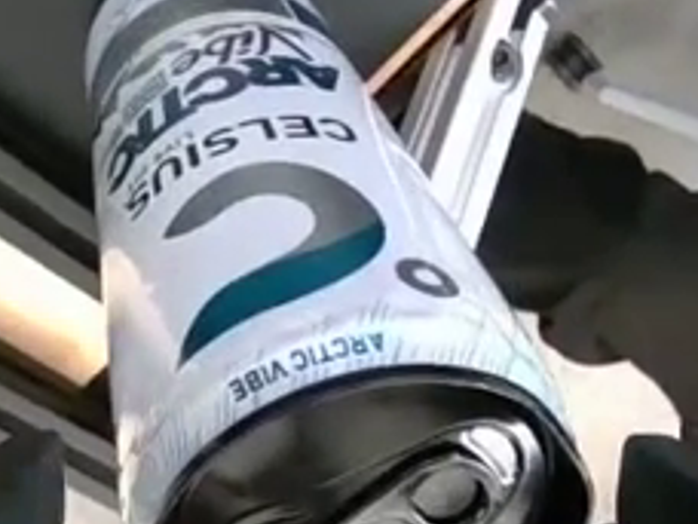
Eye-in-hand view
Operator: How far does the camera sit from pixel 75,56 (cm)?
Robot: 24.0 centimetres.
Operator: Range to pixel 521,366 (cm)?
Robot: 11.3 centimetres.
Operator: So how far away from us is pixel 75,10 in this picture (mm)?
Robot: 234 millimetres.
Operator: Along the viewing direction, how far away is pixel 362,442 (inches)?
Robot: 4.2 inches.
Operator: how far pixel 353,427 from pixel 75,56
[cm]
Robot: 16.5 centimetres.
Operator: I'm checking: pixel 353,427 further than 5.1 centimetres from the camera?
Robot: Yep.
